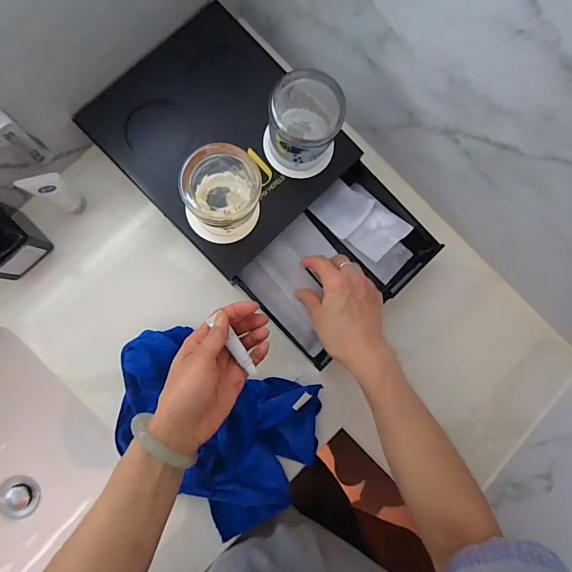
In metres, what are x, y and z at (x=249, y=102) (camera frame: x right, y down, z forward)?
(-0.046, -0.231, 0.483)

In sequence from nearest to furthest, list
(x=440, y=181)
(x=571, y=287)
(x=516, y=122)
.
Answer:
(x=516, y=122) → (x=571, y=287) → (x=440, y=181)

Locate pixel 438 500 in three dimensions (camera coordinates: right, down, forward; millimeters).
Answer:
(141, 199, 356)

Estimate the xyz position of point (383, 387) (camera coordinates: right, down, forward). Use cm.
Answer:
(9.7, 10.0, 38.1)

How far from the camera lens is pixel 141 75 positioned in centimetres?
45.0

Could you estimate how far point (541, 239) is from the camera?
41.8 cm

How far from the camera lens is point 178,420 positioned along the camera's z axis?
0.330 m

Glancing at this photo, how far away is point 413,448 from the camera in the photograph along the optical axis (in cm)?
36.8

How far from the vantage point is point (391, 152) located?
1.710 feet

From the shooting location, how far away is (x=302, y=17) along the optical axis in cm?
45.1

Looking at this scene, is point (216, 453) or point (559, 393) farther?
point (559, 393)

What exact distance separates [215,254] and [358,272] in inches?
6.52

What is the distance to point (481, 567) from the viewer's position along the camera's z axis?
0.301 metres

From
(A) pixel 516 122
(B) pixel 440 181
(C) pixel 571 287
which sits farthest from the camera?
(B) pixel 440 181

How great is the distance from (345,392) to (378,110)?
0.364 m

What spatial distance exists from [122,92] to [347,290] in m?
0.346

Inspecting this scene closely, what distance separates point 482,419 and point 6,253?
633mm

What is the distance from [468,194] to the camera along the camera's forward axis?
0.470m

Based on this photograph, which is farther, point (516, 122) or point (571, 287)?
point (571, 287)

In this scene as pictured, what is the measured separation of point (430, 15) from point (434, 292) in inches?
12.56

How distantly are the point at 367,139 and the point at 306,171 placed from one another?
13.0 centimetres

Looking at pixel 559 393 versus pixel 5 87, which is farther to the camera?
pixel 559 393

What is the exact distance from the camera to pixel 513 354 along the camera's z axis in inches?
21.24
